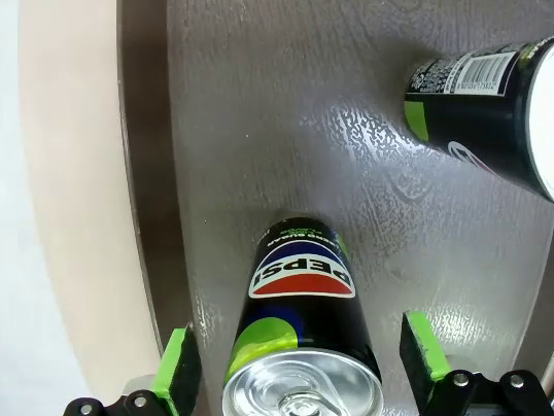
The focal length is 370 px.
### Could you estimate how far the long brown tray located at x=291, y=119 is from the camera in millimeters? Answer in a sentence.
It's about 195 millimeters away.

### Please compare the dark Pepsi can located at x=301, y=378 and point x=233, y=48 and say which is nearer to the camera. Answer in a sentence.
The dark Pepsi can located at x=301, y=378 is closer.

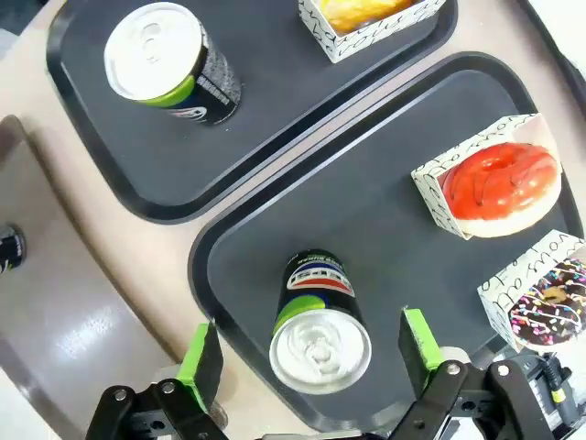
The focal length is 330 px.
### Could you estimate how far the chocolate sprinkled donut located at x=549, y=307 is from the camera in millimeters? Answer in a sentence.
It's about 202 millimeters away.

### Please compare the green-rimmed can located at x=169, y=64 and point x=452, y=383 and say which is nearer to the camera. Answer in a sentence.
Point x=452, y=383 is closer.

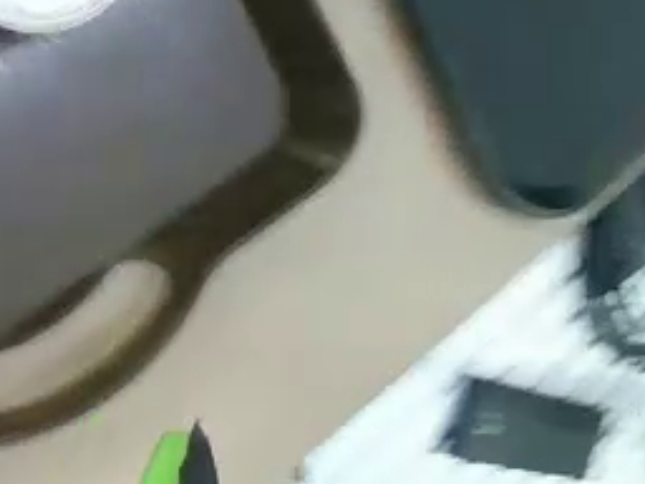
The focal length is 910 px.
### Could you estimate how far point x=595, y=386 is from the camera in millimeters? Answer in a sentence.
It's about 697 millimeters away.

### Please compare point x=66, y=162 and point x=522, y=321 and say which is nearer to the camera. Answer in a sentence.
Point x=66, y=162 is closer.

